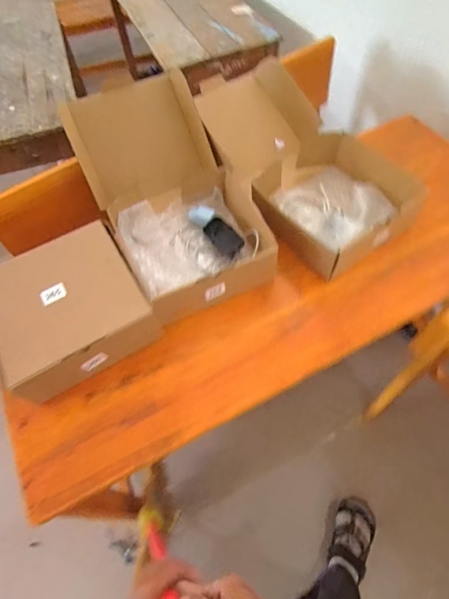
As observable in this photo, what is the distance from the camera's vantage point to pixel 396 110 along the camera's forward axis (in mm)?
1303

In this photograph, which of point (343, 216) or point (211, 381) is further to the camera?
point (343, 216)

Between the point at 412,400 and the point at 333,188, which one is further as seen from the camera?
the point at 412,400

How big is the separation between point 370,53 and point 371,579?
190.9 cm

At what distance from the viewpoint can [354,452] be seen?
1539 mm

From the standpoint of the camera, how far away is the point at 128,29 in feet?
6.60

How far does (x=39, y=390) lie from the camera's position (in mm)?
615

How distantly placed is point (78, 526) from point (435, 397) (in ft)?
4.36

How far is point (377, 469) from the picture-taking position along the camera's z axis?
1.48m

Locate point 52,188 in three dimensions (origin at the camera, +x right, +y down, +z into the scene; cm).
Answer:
(-41.6, -26.9, 89.0)

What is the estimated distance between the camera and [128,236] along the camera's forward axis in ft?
2.64

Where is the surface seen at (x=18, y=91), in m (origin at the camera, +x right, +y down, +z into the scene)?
(-0.710, -0.717, 1.267)

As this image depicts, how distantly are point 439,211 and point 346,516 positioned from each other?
0.88 metres

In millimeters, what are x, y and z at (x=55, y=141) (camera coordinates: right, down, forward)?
(-538, -501, 1170)

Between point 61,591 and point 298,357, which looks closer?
point 298,357

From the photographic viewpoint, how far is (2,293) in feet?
2.20

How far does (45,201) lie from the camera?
0.89m

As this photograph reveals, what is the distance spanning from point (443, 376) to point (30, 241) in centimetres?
139.9

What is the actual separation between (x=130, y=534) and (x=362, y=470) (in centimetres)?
93.4

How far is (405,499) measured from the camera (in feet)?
4.62

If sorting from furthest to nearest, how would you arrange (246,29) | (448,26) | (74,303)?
1. (246,29)
2. (448,26)
3. (74,303)

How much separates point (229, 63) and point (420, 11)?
0.64 metres

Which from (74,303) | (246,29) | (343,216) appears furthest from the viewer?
(246,29)
